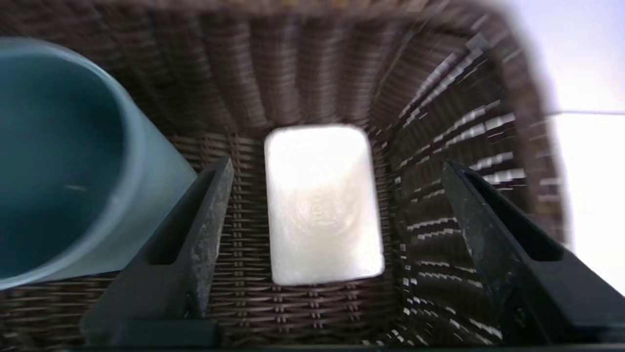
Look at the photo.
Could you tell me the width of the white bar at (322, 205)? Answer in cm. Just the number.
6.1
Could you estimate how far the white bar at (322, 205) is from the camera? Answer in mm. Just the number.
172
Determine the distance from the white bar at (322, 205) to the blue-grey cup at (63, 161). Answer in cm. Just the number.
12.6
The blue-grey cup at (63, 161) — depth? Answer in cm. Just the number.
14.3
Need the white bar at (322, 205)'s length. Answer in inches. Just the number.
3.4
